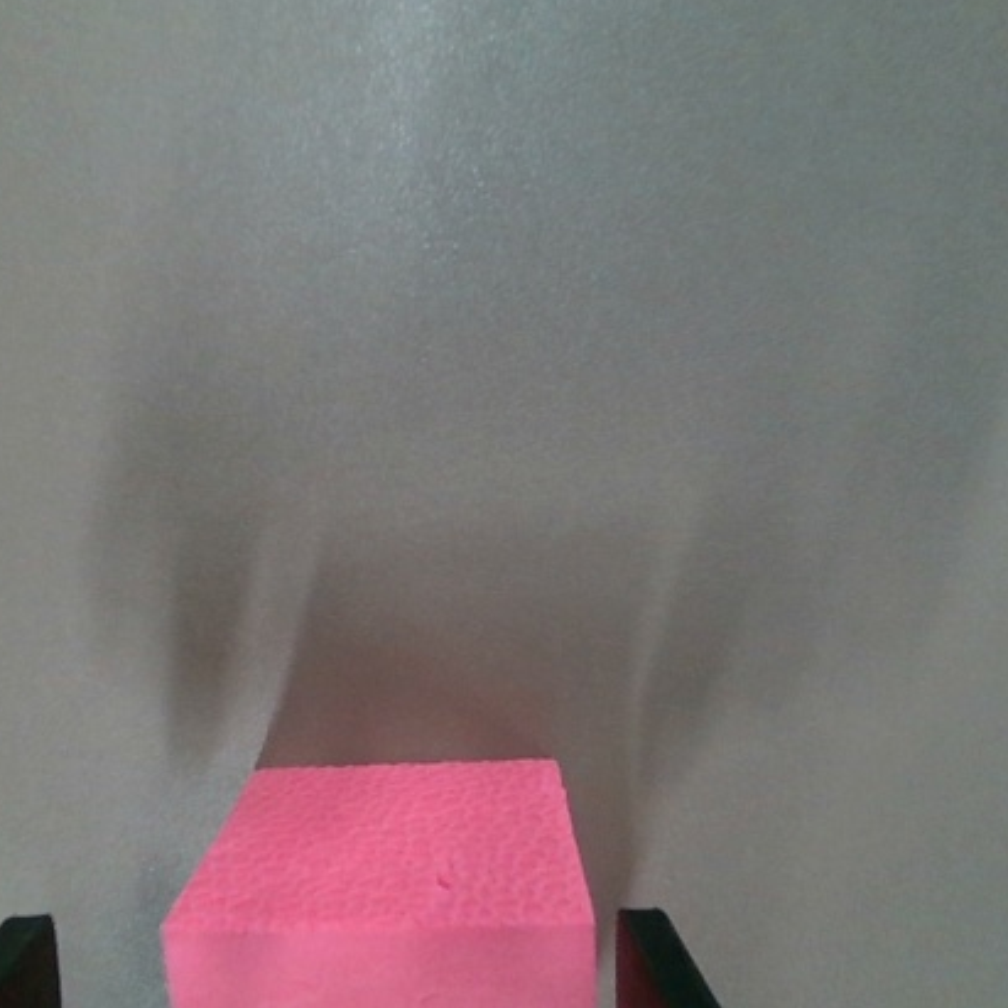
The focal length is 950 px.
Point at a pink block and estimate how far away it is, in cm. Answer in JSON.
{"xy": [381, 935], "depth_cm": 12.4}
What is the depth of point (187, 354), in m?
0.176
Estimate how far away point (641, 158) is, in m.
0.164
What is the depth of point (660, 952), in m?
0.131
